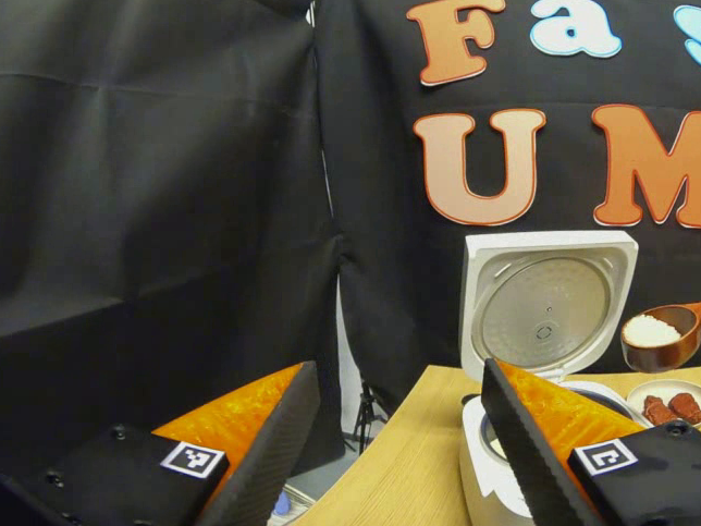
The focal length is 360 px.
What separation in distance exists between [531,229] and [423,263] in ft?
1.082

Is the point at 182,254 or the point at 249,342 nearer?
the point at 182,254

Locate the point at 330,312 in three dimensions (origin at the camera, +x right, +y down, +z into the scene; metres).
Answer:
(-0.066, 0.178, 1.102)

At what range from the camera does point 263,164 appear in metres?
0.803

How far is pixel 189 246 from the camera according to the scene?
2.117ft

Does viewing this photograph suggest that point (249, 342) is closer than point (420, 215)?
Yes

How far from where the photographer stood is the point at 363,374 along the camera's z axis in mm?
1231

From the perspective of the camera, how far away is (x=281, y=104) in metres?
0.835

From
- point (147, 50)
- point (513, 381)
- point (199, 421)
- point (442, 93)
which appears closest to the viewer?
point (199, 421)

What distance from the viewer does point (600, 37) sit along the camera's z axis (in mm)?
501

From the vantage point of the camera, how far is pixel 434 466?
1.627ft

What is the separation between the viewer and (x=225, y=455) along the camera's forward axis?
7.8 centimetres

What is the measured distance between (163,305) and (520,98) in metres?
0.944

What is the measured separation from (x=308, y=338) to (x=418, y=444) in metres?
0.521

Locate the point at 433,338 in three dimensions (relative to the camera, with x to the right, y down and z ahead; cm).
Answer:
(24.9, 26.6, 102.5)

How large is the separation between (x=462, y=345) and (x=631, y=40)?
0.884 meters

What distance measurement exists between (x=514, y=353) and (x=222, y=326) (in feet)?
1.931

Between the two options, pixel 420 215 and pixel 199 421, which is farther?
pixel 420 215

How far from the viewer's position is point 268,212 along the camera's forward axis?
32.87 inches

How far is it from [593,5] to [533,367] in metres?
0.972

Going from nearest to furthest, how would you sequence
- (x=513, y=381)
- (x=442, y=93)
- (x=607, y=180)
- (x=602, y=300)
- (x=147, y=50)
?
(x=513, y=381)
(x=602, y=300)
(x=147, y=50)
(x=607, y=180)
(x=442, y=93)

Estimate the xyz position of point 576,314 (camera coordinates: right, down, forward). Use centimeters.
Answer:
(31.5, 9.2, 41.4)

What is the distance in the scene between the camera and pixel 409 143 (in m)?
0.894
